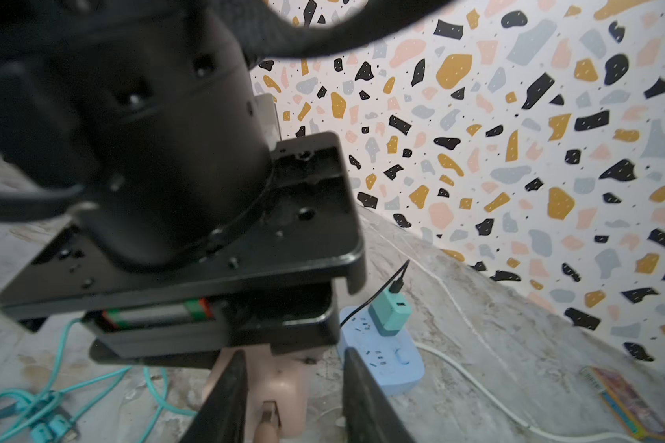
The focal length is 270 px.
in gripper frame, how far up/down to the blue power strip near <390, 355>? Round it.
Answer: 0.20 m down.
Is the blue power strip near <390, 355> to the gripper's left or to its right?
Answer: Right.
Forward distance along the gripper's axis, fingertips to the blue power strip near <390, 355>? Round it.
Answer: 0.15 m.
